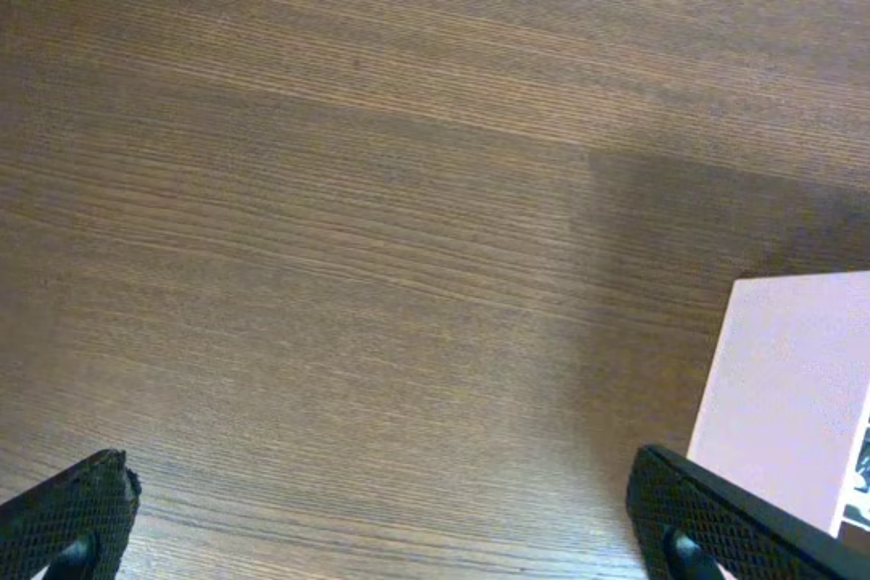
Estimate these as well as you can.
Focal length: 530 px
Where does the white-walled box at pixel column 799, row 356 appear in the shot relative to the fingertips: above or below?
The white-walled box at pixel column 799, row 356 appears above the fingertips in the shot.
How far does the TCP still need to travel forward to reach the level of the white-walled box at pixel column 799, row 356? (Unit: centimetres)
The white-walled box at pixel column 799, row 356: 12.7 cm.
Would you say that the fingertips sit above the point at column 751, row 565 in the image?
Yes.
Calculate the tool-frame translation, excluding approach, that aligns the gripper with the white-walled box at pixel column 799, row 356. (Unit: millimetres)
Go 188 mm right and 58 mm down.
